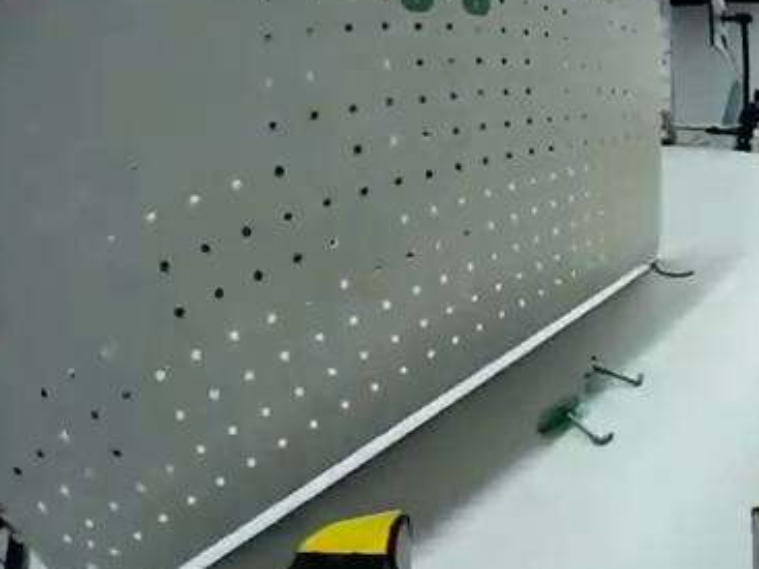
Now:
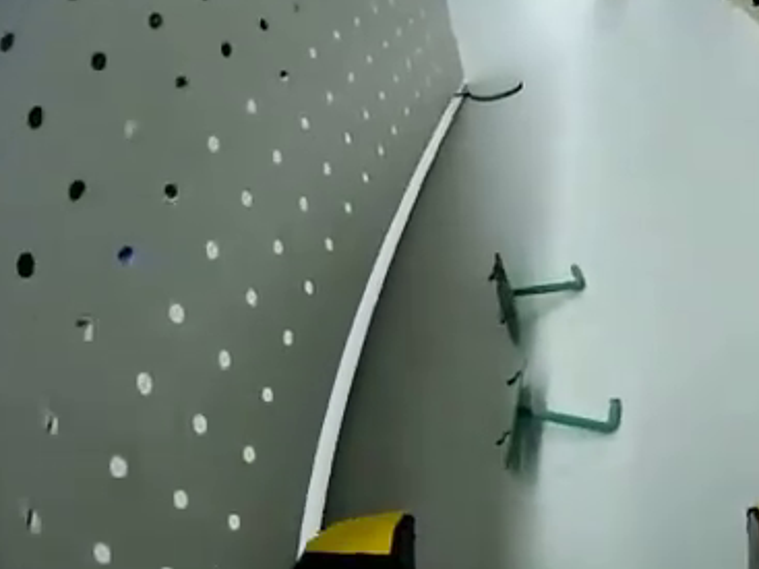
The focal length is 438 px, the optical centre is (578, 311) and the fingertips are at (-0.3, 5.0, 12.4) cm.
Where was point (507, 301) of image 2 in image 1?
[588, 372]
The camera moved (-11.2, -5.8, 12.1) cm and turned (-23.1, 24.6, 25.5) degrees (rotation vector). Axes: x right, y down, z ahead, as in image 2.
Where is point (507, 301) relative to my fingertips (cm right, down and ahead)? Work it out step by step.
Match in image 1: (588, 372)
Lens distortion: small
With the camera's turn undone = (588, 372) rotated by (23.1, -24.6, -25.5) degrees = (378, 228)
Disparity in x = 378 - 507 = -129 px
Pixels from centre = 378 - 578 = -200 px
Depth = (focal length * move right - pixels from centre * move ahead) / disparity = (438 * (-11.2) - (-200) * 12.1) / (-129) = (-4905.6 - (-2420)) / (-129) = -2485.6 / (-129) = 19.3 cm
Right of the camera = (x - centre x) * depth / focal length = (507 - 578) * 19.3 / 438 = -3.1 cm
Down from the camera = (y - centre y) * depth / focal length = (301 - 311) * 19.3 / 438 = -0.4 cm
Offset = (right, down, depth) - fingertips = (-3.1, -0.4, 19.3) - (-0.3, 5.0, 12.4) = (-2.8, -5.4, 6.9) cm
Between the fingers? no
